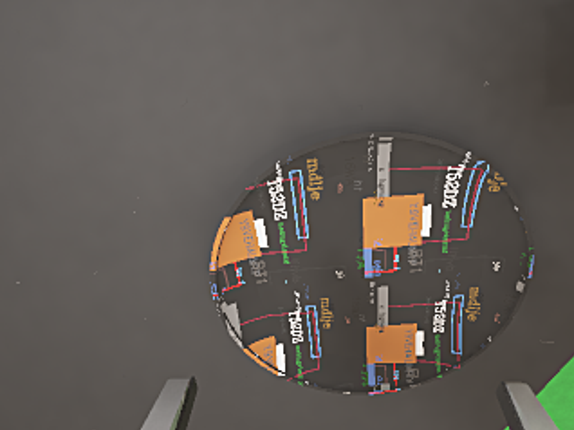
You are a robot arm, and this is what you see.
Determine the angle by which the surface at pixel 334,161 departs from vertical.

68 deg

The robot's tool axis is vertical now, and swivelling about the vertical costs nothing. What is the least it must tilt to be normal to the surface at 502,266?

23 deg

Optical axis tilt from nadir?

28 deg

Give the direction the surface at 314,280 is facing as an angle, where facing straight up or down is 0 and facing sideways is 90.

0 deg

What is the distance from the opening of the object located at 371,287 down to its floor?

0.014 meters

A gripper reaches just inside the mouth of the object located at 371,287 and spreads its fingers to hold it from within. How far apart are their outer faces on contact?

0.221 meters

